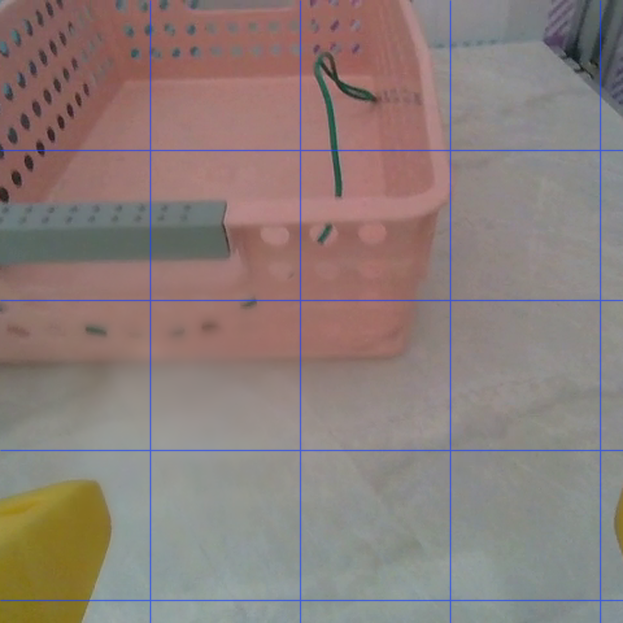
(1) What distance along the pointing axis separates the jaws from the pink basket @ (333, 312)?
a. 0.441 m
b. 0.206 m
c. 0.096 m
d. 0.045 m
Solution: c
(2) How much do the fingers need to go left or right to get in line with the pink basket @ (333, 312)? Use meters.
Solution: Left: 0.009 m.
